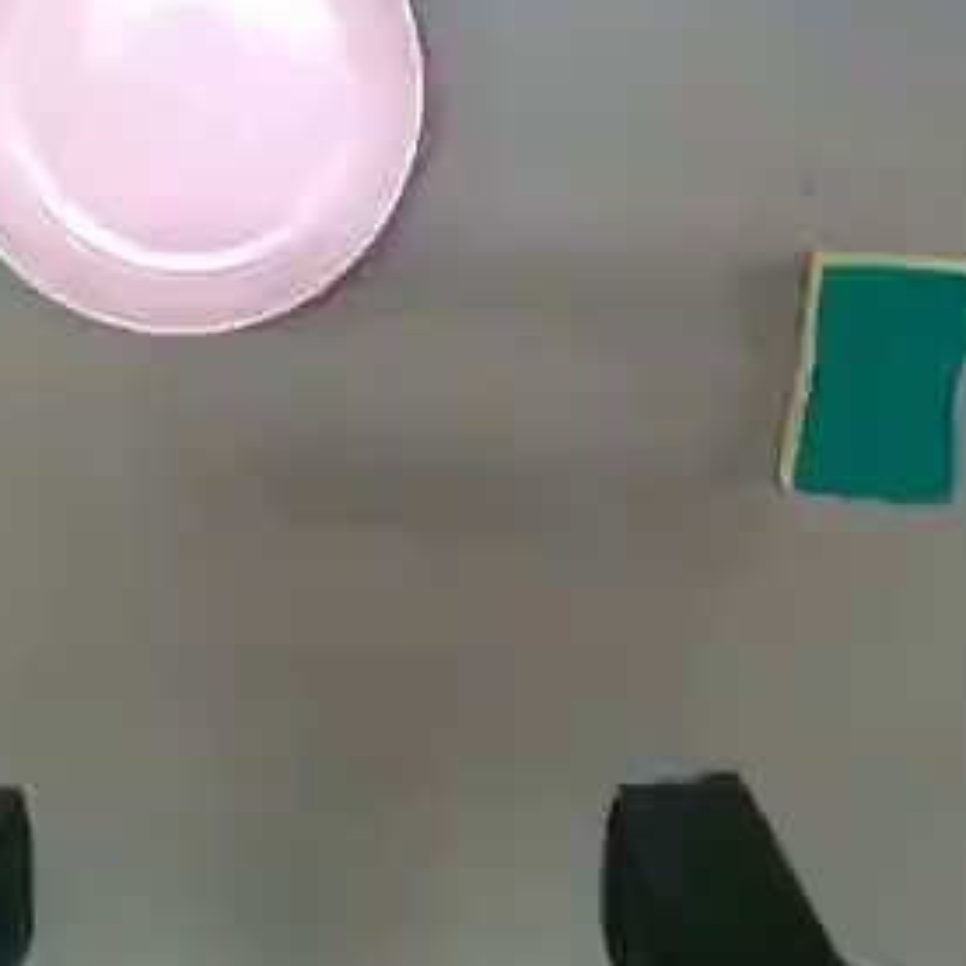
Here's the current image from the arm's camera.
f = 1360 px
Estimate how far from the lens the sponge at (887, 379) is. -> about 55.8 cm
Estimate how far from the lens the plate at (173, 75) is. -> about 55.2 cm
The sponge at (887, 379) length? -> about 10.2 cm
Could you tell me the width of the sponge at (887, 379)? -> about 6.8 cm
Work out how far the plate at (173, 75) is from the sponge at (887, 379). -> about 31.9 cm
